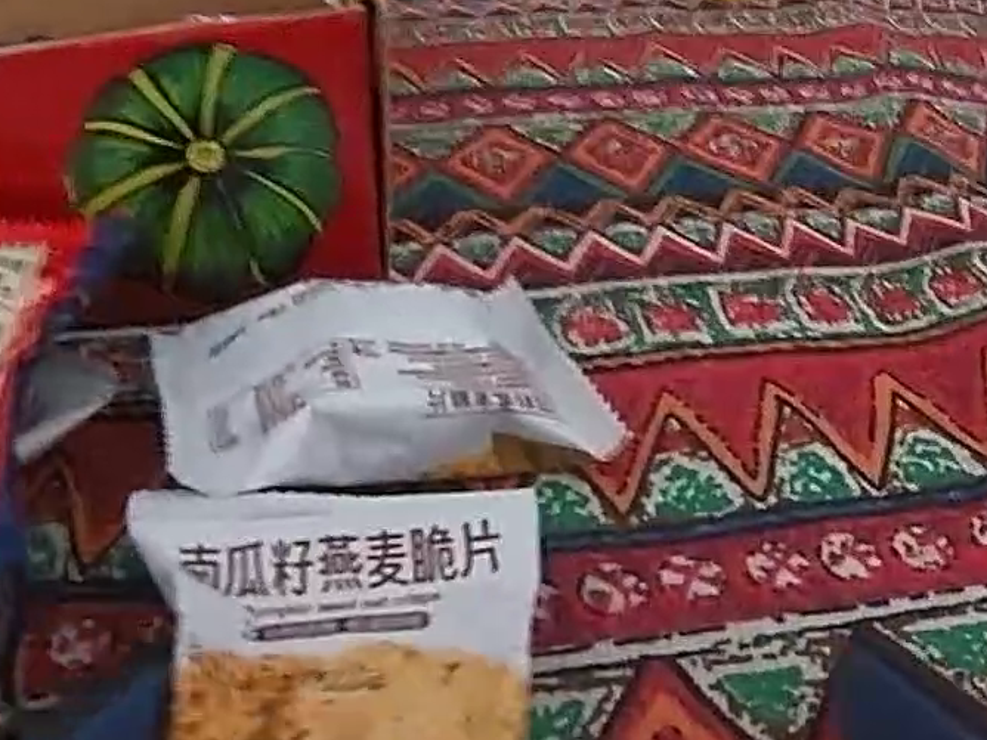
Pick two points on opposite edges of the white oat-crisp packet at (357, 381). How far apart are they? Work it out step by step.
True size ≈ 7.6 cm
Edges: (161, 403), (569, 358)
Size in pixels = sqrt((569 - 161)^2 + (403 - 358)^2) = 410 px
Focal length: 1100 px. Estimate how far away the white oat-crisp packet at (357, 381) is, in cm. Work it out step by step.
Distance from the camera = focal length * true size / size in pixels = 1100 * 7.6 / 410 = 20.4 cm
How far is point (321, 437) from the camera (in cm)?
18.3
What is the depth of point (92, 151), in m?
0.212
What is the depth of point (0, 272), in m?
0.187
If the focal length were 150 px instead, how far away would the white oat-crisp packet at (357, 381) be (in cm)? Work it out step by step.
Distance from the camera = focal length * true size / size in pixels = 150 * 7.6 / 410 = 2.8 cm
